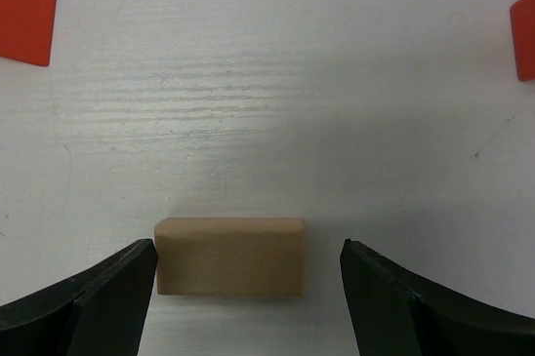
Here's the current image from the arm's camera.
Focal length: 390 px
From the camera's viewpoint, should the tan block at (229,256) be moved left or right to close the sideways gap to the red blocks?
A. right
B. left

B

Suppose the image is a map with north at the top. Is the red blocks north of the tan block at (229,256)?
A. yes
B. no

A

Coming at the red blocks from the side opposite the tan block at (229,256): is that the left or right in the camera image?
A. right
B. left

B

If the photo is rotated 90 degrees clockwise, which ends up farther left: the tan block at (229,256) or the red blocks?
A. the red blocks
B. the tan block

B

